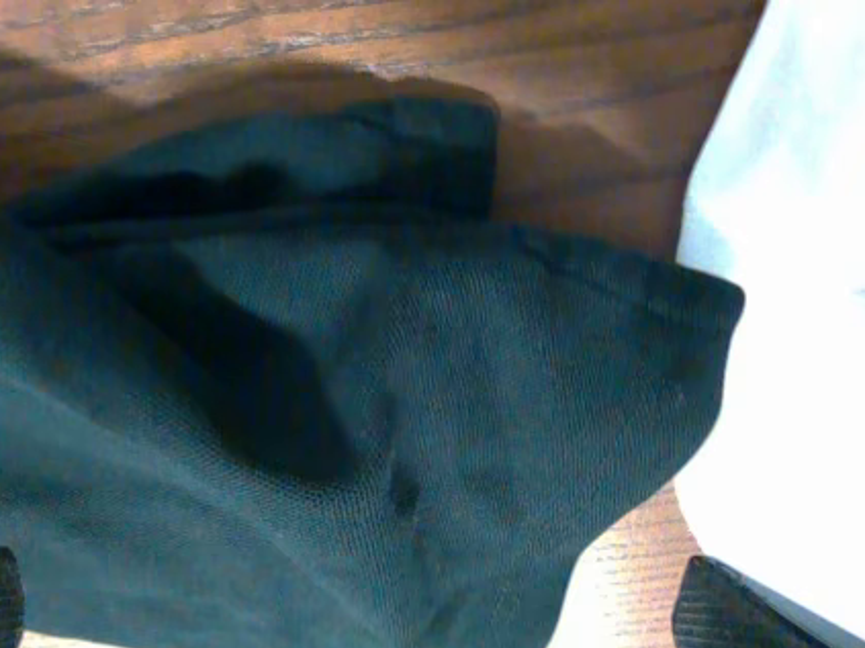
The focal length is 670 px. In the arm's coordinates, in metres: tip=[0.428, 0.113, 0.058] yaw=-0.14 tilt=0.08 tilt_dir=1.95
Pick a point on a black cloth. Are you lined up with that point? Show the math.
Black cloth: pixel (297, 399)
Going straight down, the gripper lands at: (353, 505)
Error right in the picture: about -0.010 m
Error up in the picture: about 0.017 m
Picture right, in the arm's axes = (cos(yaw), sin(yaw)) = (cos(-0.14), sin(-0.14)) = (0.990, -0.140)
Picture up, in the arm's axes = (-sin(yaw), cos(yaw)) = (0.140, 0.990)
Move = error right * picture right + error up * picture up = -0.010 * (0.990, -0.140) + 0.017 * (0.140, 0.990) = (-0.008, 0.018) m
New position = tip + move = (0.428, 0.113) + (-0.008, 0.018) = (0.420, 0.131) m
Distance to move = sqrt((-0.008)^2 + 0.018^2) = 0.01970 m
Lined up (within 0.02 m)? 0.01970 < 0.02, so yes
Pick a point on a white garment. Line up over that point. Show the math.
White garment: pixel (841, 493)
Going straight down, the gripper lands at: (353, 505)
Error right in the picture: about 0.104 m
Error up in the picture: about -0.010 m
Picture right, in the arm's axes = (cos(yaw), sin(yaw)) = (cos(-0.14), sin(-0.14)) = (0.990, -0.140)
Picture up, in the arm's axes = (-sin(yaw), cos(yaw)) = (0.140, 0.990)
Move = error right * picture right + error up * picture up = 0.104 * (0.990, -0.140) + (-0.010) * (0.140, 0.990) = (0.102, -0.024) m
New position = tip + move = (0.428, 0.113) + (0.102, -0.024) = (0.530, 0.089) m
Distance to move = sqrt(0.102^2 + (-0.024)^2) = 0.105 m
Lined up to begin with (within 0.02 m)? 0.105 >= 0.02, so no
